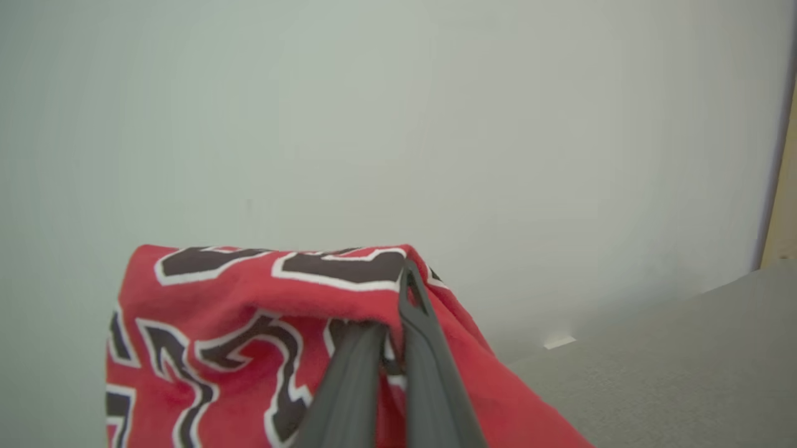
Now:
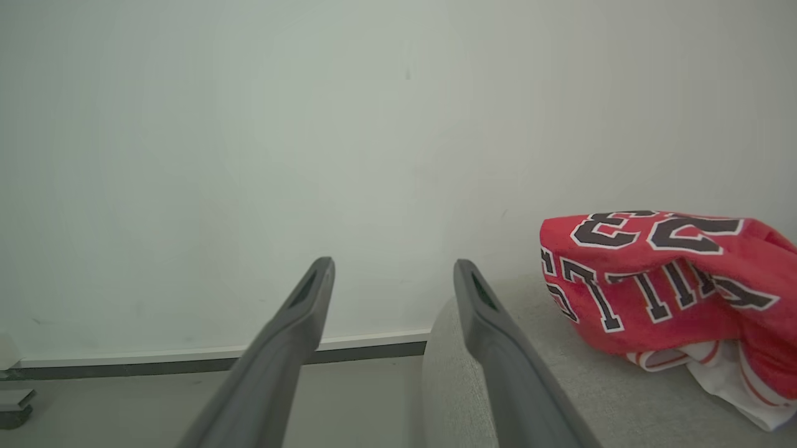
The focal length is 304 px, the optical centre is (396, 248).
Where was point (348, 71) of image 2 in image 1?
[205, 204]
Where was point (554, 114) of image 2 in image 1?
[428, 222]
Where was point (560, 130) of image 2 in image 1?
[438, 236]
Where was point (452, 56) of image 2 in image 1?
[316, 182]
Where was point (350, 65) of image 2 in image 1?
[206, 199]
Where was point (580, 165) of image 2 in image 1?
[464, 264]
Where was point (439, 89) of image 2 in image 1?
[308, 213]
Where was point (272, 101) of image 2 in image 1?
[120, 241]
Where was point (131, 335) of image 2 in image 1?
out of view
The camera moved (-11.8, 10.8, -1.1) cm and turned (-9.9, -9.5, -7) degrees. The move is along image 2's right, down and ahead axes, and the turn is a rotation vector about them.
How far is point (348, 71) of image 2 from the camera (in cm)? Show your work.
In image 1: (205, 204)
Lens distortion: small
Corrected for the turn = (205, 204) rotated by (9.9, 9.5, 7) degrees = (272, 135)
Parallax in x = 272 - 348 = -76 px
Pixels from centre = 272 - 396 = -124 px
Depth = (focal length * move right - pixels from centre * move ahead) / parallax = (304 * (-11.8) - (-124) * (-1.1)) / (-76) = (-3587.2 - 136.4) / (-76) = -3723.6 / (-76) = 49.0 cm
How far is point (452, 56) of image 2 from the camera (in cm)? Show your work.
In image 1: (316, 182)
Lens distortion: small
Corrected for the turn = (316, 182) rotated by (9.9, 9.5, 7) degrees = (377, 120)
Parallax in x = 377 - 452 = -75 px
Pixels from centre = 377 - 396 = -19 px
Depth = (focal length * move right - pixels from centre * move ahead) / parallax = (304 * (-11.8) - (-19) * (-1.1)) / (-75) = (-3587.2 - 20.9) / (-75) = -3608.1 / (-75) = 48.1 cm
